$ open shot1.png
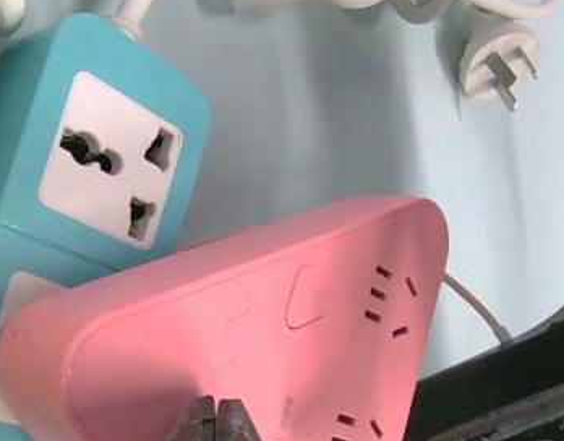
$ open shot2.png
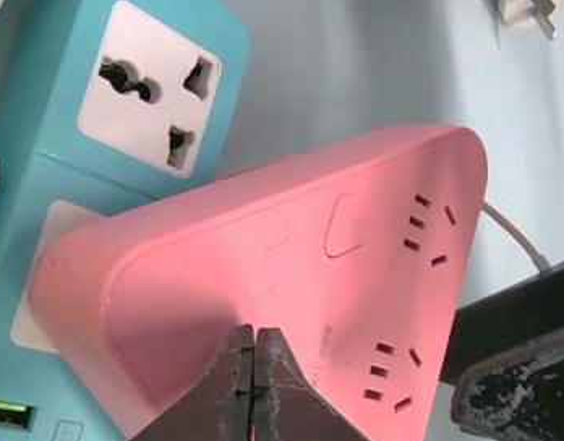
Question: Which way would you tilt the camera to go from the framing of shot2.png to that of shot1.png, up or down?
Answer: up

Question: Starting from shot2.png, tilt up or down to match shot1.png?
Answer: up

